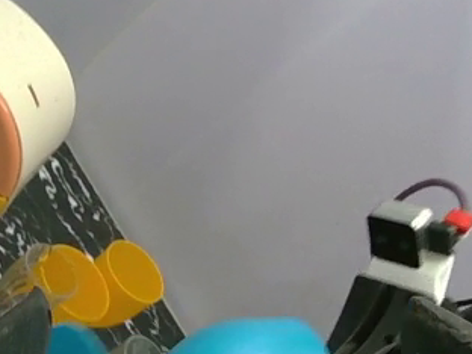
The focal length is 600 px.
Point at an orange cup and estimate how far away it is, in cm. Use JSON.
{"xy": [129, 271], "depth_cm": 70.1}
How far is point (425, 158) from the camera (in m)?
0.817
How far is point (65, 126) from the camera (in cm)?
66.4
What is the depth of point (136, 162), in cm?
103.8
